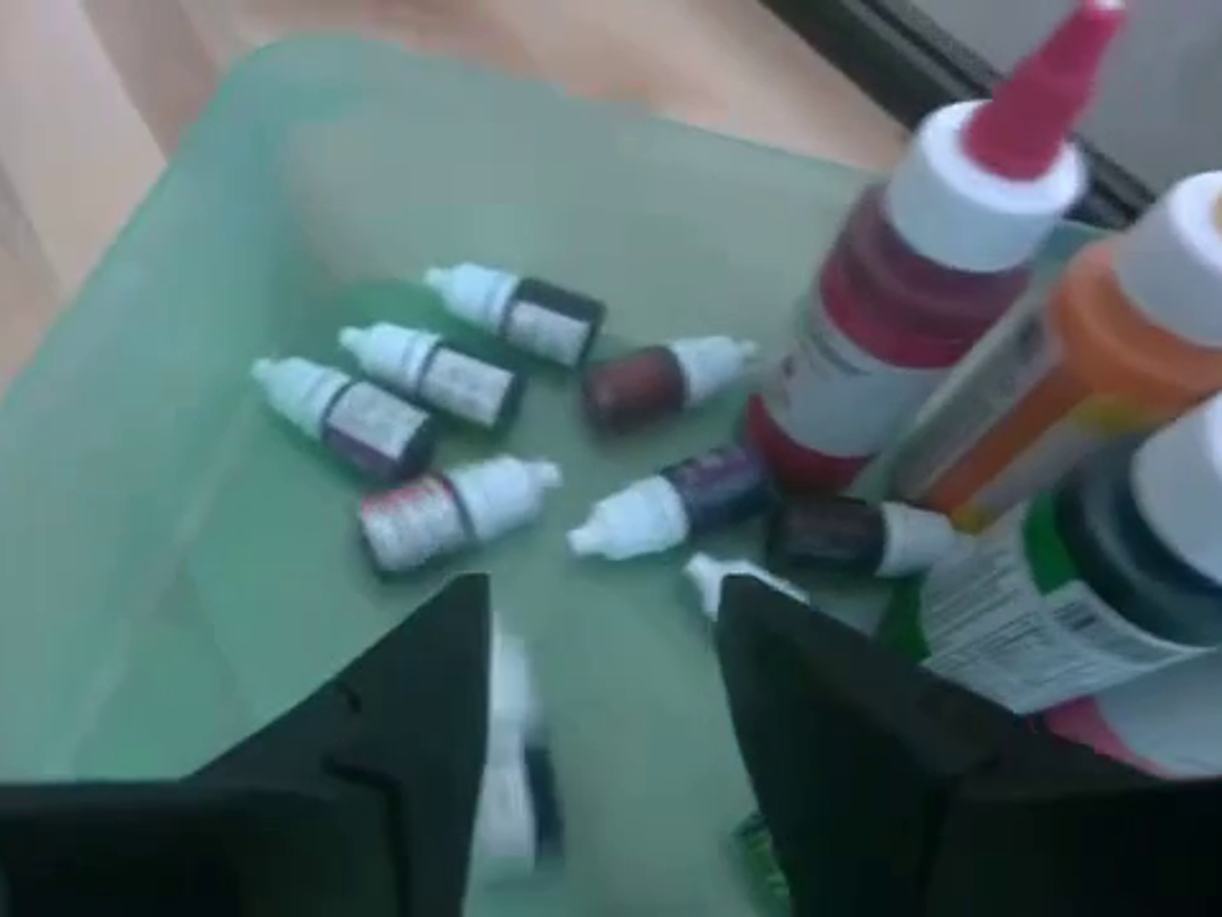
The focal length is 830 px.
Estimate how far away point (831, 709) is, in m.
0.07
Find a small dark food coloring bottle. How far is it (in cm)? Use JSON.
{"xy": [375, 431], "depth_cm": 19.1}
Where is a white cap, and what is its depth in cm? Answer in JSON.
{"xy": [973, 217], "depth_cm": 13.4}
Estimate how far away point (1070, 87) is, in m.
0.12
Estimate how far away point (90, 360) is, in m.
0.15
